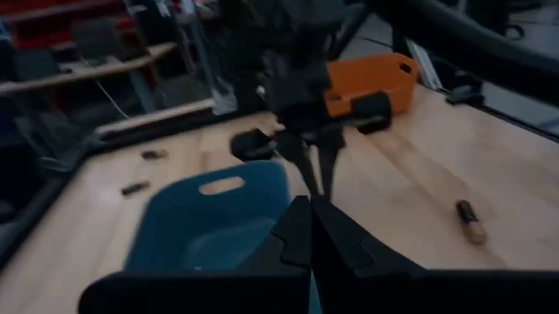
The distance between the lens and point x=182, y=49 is 3.350 m.
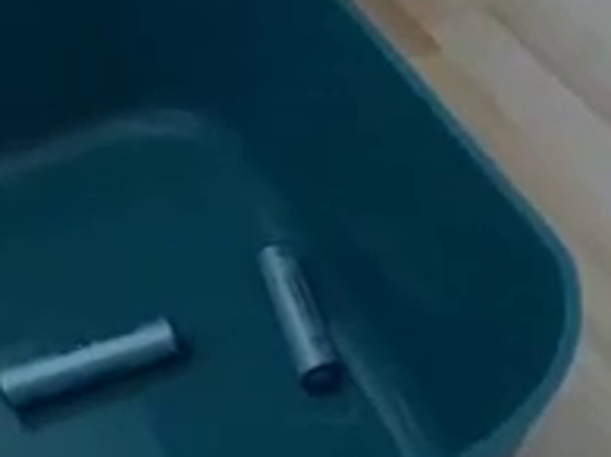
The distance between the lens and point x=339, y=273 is 0.263 m.
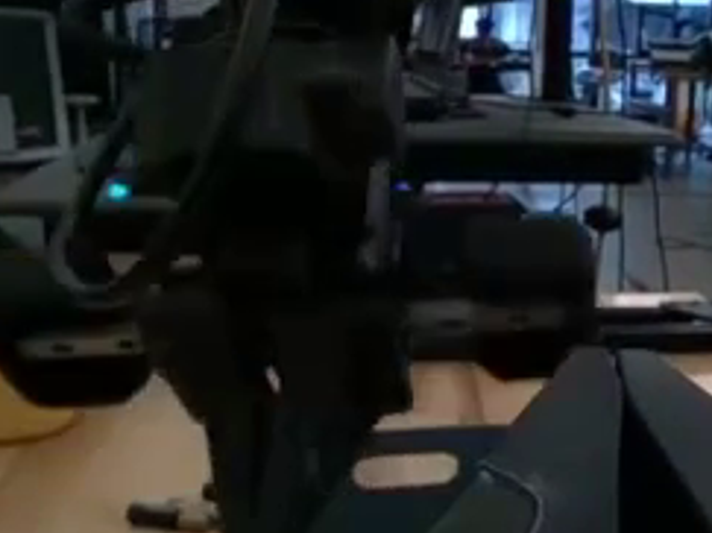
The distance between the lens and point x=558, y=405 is 0.090 m.
